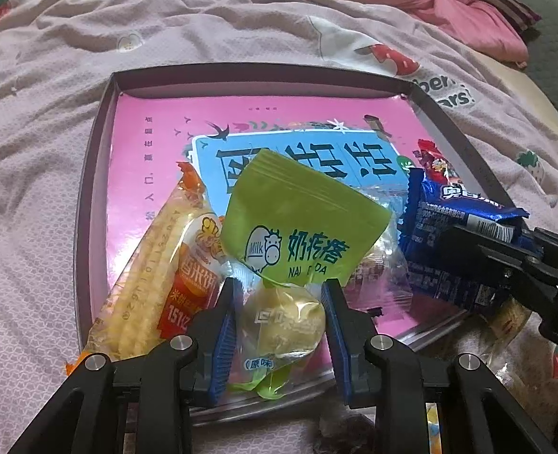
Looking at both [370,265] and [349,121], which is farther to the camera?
[349,121]

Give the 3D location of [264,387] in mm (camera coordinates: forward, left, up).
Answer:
(103, 6, -63)

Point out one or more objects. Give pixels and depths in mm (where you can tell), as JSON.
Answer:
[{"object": "orange rice-cracker pack", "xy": [167, 266], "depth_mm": 99}, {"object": "green milk-snack packet", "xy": [305, 218], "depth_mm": 99}, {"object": "clear bag", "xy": [381, 266]}, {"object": "shallow box", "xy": [94, 152], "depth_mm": 140}, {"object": "pink strawberry-print bedspread", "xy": [30, 76]}, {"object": "dark packet", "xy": [348, 442], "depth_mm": 100}]

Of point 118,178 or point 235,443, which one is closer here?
point 235,443

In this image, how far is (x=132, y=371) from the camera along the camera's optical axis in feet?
0.227

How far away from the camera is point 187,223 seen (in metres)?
0.109

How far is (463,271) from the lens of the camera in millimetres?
121

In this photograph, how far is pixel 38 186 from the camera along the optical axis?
0.471ft

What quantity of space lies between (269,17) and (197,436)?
40.3cm

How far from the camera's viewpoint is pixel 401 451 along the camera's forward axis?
4.3 cm

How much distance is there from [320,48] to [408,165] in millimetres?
193

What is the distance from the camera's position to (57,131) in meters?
0.163

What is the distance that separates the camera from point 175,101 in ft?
0.675

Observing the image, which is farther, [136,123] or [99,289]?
[136,123]

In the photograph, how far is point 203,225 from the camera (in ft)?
0.375

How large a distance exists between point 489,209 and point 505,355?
0.118 m

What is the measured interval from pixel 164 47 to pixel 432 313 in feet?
1.092

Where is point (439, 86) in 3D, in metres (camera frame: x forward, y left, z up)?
(0.303, -0.205, 0.178)
